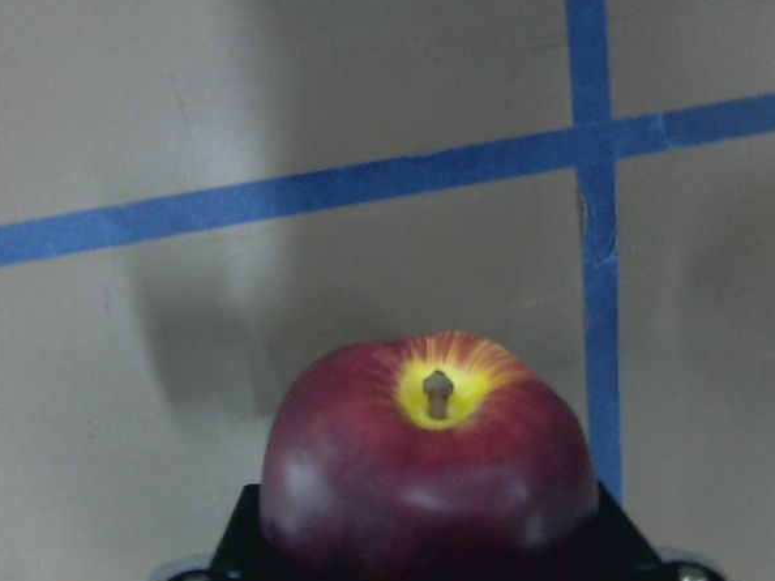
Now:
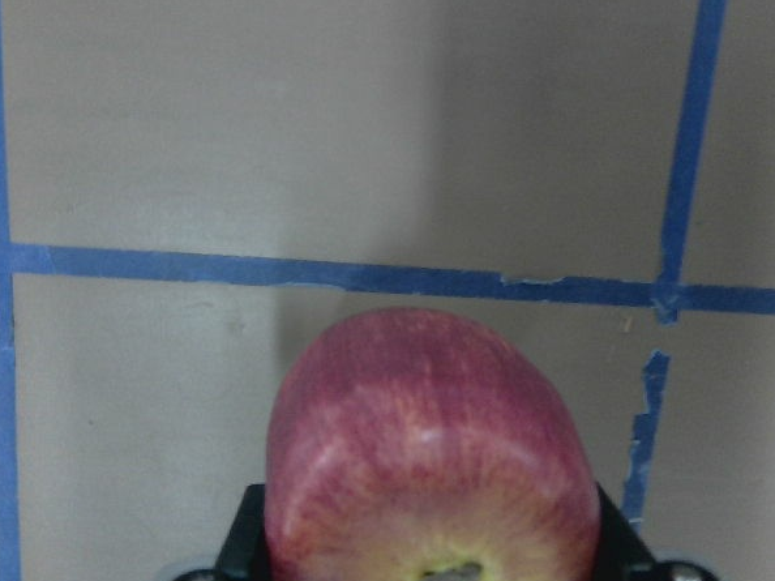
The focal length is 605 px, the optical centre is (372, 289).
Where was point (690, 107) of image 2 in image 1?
out of view
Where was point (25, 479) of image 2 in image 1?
[622, 413]
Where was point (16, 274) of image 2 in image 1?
[612, 163]
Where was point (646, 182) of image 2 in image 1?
out of view
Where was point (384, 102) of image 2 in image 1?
out of view
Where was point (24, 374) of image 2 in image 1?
[621, 288]
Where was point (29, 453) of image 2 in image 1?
[626, 382]
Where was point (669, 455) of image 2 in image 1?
out of view
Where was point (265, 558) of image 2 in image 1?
on the gripper
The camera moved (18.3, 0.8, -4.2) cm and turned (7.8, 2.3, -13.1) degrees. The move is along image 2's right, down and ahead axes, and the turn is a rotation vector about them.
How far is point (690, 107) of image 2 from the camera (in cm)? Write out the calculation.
In image 1: out of view, so can't triangulate
Estimated depth ≈ 21.2 cm
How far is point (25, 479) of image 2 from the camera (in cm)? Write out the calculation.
In image 1: (622, 413)
Lens distortion: small
With the camera's turn undone = (622, 413) rotated by (-7.8, -2.3, 13.1) degrees = (560, 552)
Parallax in x = 560 − 25 = 535 px
Pixels from centre = 560 − 372 = 188 px
Depth = (focal length × move right − pixels from centre × move ahead) / parallax = (605 × 18.3 − 188 × (-4.2)) / 535 = (11071.5 − (-789.6)) / 535 = 11861.1 / 535 = 22.2 cm
